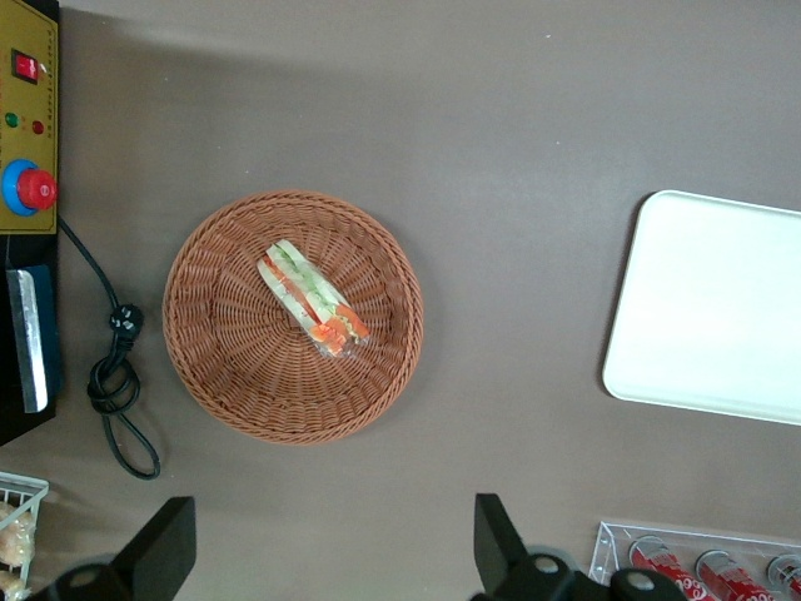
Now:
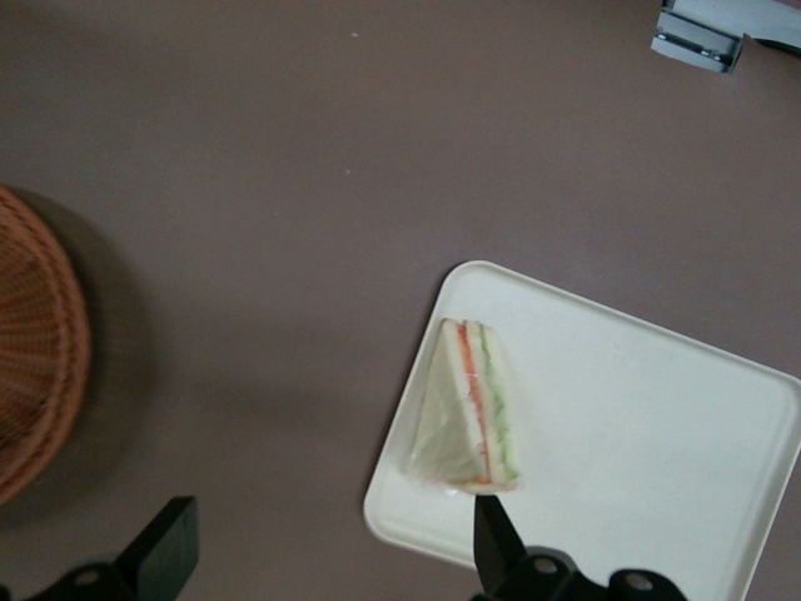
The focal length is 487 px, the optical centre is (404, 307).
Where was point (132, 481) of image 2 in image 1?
[445, 387]
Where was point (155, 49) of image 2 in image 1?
[406, 78]
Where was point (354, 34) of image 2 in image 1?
[547, 33]
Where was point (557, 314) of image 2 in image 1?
[726, 219]
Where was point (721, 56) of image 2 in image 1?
out of view
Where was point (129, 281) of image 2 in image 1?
[419, 252]
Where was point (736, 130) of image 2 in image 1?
out of view
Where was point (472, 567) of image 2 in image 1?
[683, 409]
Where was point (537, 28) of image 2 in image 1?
out of view
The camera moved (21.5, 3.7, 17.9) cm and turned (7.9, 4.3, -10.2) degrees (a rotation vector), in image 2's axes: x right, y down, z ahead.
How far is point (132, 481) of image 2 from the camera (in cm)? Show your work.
Same point in image 1: (445, 387)
Lens distortion: small
Without the rotation = (445, 387) rotated by (-7.9, -4.3, 10.2) degrees = (388, 460)
Parallax in x = 388 - 132 = 256 px
Pixels from centre = 388 - 404 = -16 px
Depth = (focal length * move right - pixels from centre * move ahead) / parallax = (487 * 21.5 - (-16) * 17.9) / 256 = (10470.5 - (-286.4)) / 256 = 10756.9 / 256 = 42.0 cm
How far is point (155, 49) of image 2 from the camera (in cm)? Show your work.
Same point in image 1: (406, 78)
Lens distortion: small
Without the rotation = (406, 78) rotated by (-7.9, -4.3, 10.2) degrees = (403, 156)
Parallax in x = 403 - 155 = 248 px
Pixels from centre = 403 - 404 = -1 px
Depth = (focal length * move right - pixels from centre * move ahead) / parallax = (487 * 21.5 - (-1) * 17.9) / 248 = (10470.5 - (-17.9)) / 248 = 10488.4 / 248 = 42.3 cm
